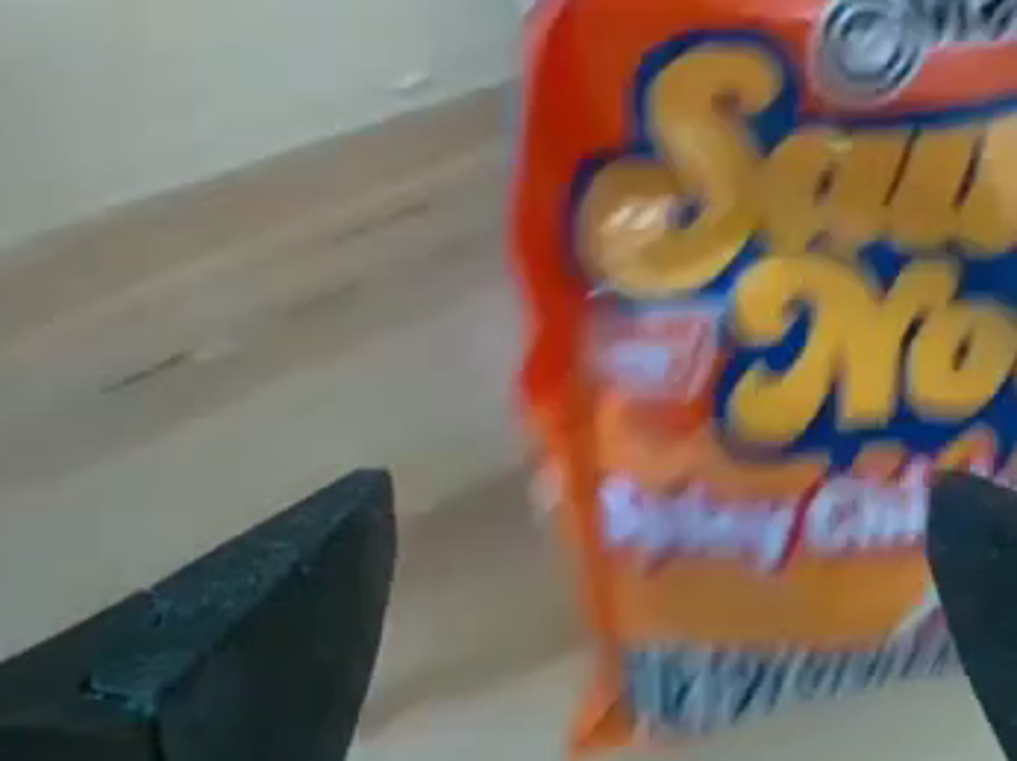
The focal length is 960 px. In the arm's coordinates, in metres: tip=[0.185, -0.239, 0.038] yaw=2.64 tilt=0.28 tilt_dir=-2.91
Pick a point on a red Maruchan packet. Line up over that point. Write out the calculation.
Red Maruchan packet: at (1012, 174)
Where the gripper would land: (644, 485)
Error right in the image ≈ 0.038 m
Error up in the image ≈ 0.038 m
Image right, in the arm's axes = (cos(yaw), sin(yaw)) = (cos(2.64), sin(2.64)) = (-0.877, 0.481)
Image up, in the arm's axes = (-sin(yaw), cos(yaw)) = (-0.481, -0.877)
Move = error right · image right + error up · image up = 0.038 · (-0.877, 0.481) + 0.038 · (-0.481, -0.877) = (-0.052, -0.015) m
New position = tip + move = (0.185, -0.239) + (-0.052, -0.015) = (0.133, -0.254) m
Length of the move = √((-0.052)² + (-0.015)²) = 0.054 m
Lined up before moving (within 0.02 m)? 0.054 ≥ 0.02, so no
